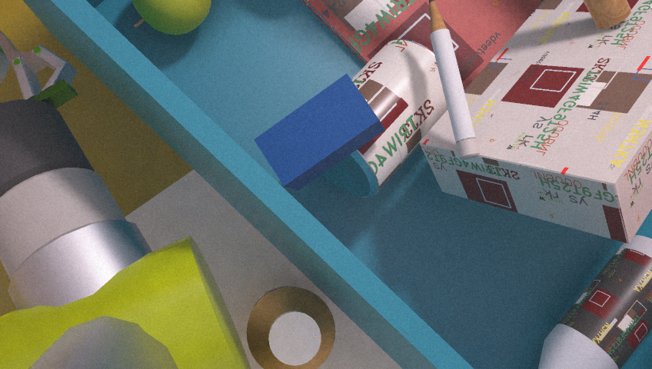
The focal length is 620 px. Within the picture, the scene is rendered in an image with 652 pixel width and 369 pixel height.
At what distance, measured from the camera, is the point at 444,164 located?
46.0 cm

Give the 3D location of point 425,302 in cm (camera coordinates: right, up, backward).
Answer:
(8.4, -9.9, -52.4)

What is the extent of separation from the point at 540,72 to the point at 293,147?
19.6cm

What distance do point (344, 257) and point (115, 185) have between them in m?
0.282

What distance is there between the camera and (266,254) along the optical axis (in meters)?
0.520

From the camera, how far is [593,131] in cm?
39.0

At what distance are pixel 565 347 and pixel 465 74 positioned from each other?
241mm

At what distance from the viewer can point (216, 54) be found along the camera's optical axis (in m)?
0.539

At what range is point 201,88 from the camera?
0.533m

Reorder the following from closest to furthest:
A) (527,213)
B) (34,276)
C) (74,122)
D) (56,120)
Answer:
(34,276)
(56,120)
(527,213)
(74,122)

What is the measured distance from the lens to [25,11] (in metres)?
0.532

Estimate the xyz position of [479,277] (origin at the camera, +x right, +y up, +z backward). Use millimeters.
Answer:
(131, -79, -531)

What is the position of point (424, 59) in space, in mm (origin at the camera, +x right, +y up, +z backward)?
(74, 94, -467)

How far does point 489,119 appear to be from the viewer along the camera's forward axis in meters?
0.444

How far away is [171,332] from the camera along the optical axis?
311 millimetres

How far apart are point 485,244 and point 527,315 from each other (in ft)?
0.226

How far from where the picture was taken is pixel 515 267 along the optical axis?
21.10 inches

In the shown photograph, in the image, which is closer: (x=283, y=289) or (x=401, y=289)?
(x=283, y=289)

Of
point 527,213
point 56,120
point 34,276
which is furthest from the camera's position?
point 527,213

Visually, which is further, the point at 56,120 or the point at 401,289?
the point at 401,289

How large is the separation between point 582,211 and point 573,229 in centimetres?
16.8

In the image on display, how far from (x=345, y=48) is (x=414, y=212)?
0.515 feet

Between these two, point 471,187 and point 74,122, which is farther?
point 74,122
